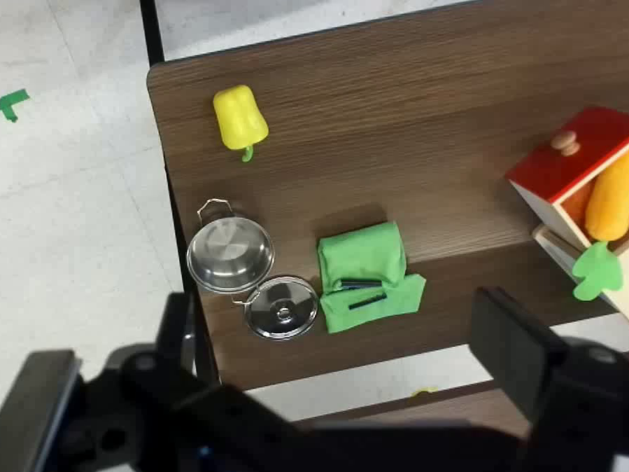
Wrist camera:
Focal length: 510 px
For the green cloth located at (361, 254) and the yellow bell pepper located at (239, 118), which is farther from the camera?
green cloth
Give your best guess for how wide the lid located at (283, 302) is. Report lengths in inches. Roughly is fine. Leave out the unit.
4
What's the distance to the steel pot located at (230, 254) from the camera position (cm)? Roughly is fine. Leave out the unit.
62
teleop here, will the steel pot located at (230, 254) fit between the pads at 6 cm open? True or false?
False.
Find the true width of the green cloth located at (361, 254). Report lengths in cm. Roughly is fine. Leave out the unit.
11
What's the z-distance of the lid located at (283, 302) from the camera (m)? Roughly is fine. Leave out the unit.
0.67
